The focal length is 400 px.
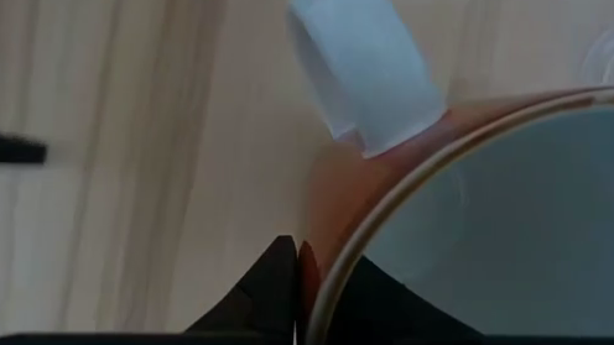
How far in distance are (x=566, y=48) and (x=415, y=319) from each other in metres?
0.19

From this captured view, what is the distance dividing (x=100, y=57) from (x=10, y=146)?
5.9 cm

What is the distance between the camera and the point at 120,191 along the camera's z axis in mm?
182

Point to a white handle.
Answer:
(360, 69)

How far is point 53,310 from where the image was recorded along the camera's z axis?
0.590 ft

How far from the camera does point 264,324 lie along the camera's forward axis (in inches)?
2.37

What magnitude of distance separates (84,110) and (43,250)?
0.07 metres

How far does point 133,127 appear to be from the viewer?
18.2cm

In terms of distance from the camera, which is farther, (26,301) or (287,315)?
(26,301)

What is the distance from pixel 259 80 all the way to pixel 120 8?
0.239 feet

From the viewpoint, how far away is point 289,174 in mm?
188

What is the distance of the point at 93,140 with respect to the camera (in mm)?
181

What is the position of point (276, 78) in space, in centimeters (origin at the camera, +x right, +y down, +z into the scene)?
(-1.4, -4.3, 18.7)

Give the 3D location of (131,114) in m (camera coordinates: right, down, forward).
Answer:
(-0.082, -0.027, 0.182)

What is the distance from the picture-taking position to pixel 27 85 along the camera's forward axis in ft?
0.59

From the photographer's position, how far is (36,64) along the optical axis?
7.07 inches

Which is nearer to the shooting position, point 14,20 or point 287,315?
point 287,315
